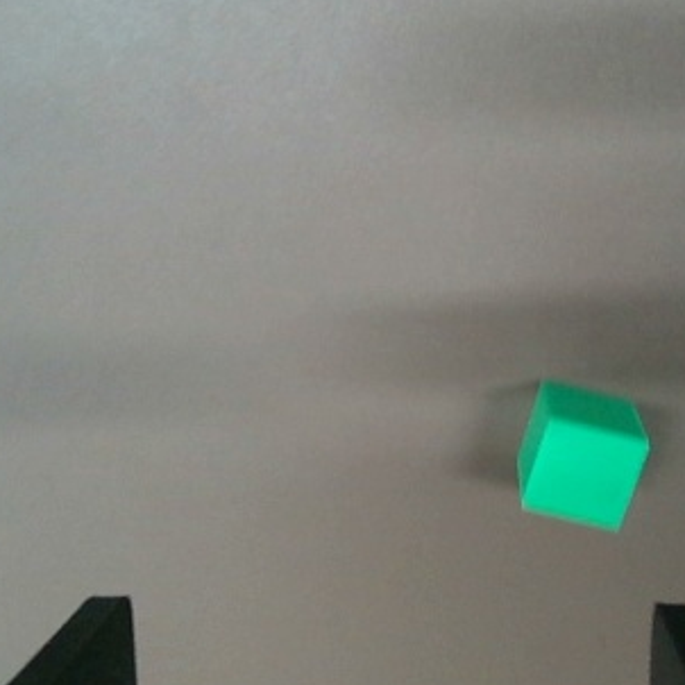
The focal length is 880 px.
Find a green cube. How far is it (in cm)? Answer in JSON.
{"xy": [586, 441], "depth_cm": 28.5}
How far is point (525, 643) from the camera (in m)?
0.350
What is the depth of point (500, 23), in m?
0.278
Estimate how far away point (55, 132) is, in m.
0.292
